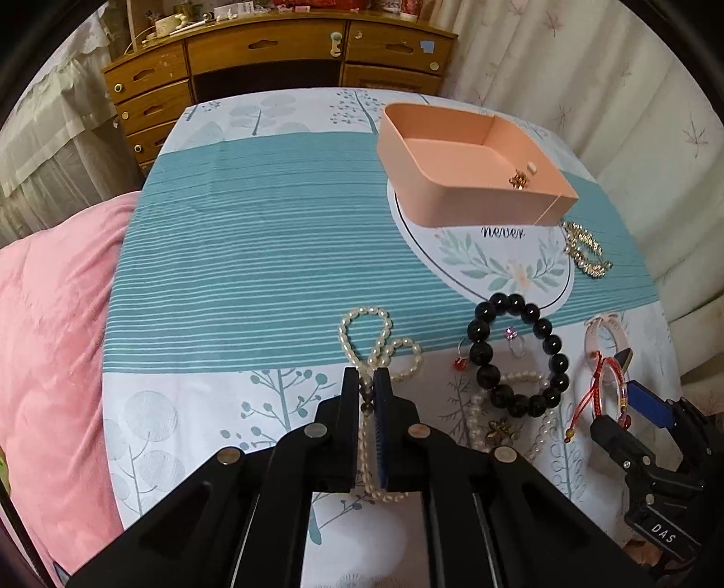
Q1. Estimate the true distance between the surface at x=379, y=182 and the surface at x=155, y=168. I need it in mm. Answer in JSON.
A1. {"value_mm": 232}

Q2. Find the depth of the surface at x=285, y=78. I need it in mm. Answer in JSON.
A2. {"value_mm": 671}

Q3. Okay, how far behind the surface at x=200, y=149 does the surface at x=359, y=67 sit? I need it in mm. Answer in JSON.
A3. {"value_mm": 422}

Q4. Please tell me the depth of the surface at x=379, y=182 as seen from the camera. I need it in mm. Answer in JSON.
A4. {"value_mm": 222}

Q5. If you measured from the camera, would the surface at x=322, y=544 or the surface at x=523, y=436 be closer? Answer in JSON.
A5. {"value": "surface at x=322, y=544"}

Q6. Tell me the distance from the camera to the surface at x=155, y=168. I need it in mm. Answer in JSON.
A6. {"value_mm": 204}

